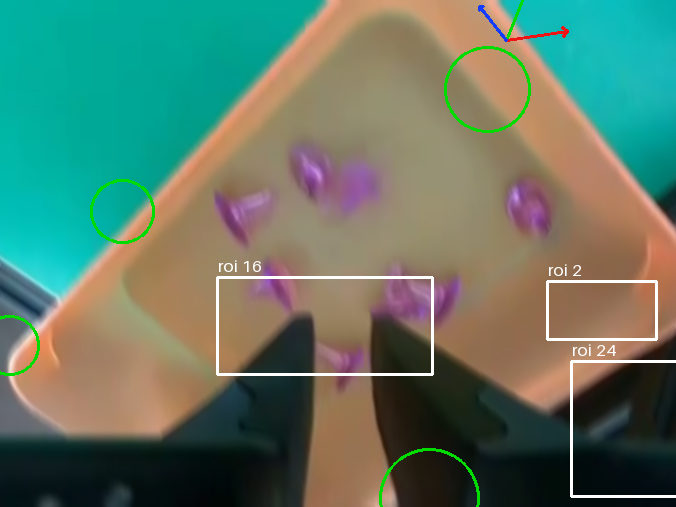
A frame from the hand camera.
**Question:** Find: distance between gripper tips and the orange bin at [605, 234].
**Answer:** 11.7 centimetres

